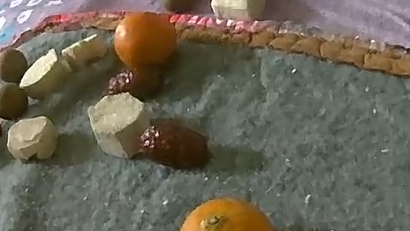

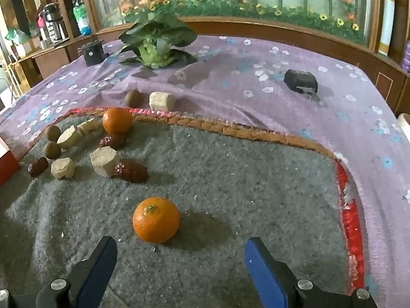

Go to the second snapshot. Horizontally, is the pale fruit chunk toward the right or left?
left
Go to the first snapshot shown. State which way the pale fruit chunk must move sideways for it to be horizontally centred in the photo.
right
